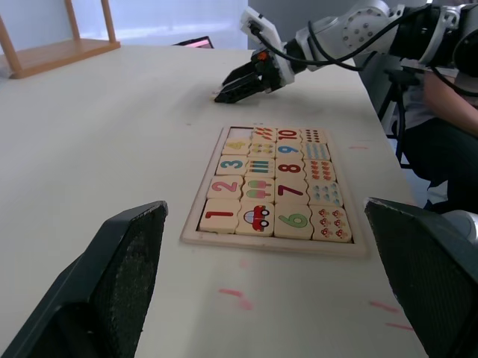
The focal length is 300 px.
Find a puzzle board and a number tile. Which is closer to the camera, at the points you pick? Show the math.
Puzzle board: pixel (274, 193), depth: about 25.2 cm
Number tile: pixel (293, 224), depth: about 22.0 cm
Compare the depths: 22.0 < 25.2
Closer to the camera: number tile
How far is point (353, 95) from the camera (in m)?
0.466
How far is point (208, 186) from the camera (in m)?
0.262
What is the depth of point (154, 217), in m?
0.088
